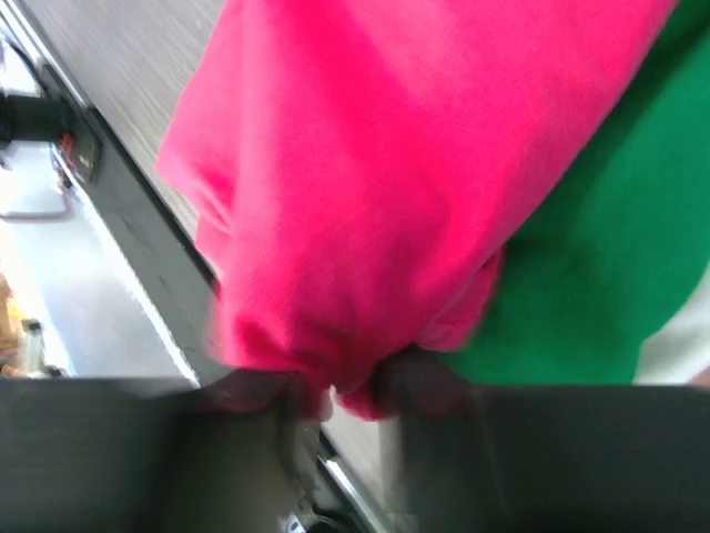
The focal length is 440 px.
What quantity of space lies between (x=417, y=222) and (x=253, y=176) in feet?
0.133

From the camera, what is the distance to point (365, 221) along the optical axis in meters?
0.096

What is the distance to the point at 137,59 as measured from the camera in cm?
44.4

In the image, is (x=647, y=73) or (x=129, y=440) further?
(x=647, y=73)

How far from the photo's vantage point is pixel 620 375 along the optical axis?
126 mm

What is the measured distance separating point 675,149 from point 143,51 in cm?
47.8

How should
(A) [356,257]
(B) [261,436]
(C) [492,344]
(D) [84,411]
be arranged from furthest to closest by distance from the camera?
(C) [492,344] > (A) [356,257] > (B) [261,436] > (D) [84,411]

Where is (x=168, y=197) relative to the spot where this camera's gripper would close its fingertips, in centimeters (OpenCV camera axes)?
(-19.3, -9.0, 30.0)

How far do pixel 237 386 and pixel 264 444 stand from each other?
0.038ft

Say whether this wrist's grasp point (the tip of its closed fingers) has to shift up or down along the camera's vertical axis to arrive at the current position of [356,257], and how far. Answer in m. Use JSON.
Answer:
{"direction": "up", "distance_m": 0.020}

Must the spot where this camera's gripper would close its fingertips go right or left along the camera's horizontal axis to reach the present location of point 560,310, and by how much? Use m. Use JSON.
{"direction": "right", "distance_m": 0.062}

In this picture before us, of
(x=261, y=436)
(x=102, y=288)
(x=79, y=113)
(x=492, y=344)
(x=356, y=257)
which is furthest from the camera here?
(x=102, y=288)

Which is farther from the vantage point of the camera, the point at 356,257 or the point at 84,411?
the point at 356,257

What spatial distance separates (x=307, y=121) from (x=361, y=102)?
0.044 ft

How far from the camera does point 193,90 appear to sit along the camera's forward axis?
16.8 centimetres

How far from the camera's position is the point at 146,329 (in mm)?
526

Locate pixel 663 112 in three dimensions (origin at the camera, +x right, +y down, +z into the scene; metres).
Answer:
(0.074, -0.037, 0.104)

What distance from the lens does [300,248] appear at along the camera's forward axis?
9.6 centimetres

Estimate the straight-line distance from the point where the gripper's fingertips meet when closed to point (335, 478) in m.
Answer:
0.254

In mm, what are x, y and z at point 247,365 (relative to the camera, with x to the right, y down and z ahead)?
(-23, 21, 93)

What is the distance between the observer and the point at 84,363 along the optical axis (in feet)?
2.313

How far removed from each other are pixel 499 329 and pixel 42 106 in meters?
0.628

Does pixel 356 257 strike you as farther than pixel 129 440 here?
Yes

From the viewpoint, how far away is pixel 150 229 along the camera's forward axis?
482 mm

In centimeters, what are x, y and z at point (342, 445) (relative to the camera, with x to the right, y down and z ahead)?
(-1.1, 14.3, 34.4)

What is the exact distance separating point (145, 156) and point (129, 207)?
75 mm

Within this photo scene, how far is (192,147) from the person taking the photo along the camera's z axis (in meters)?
0.167
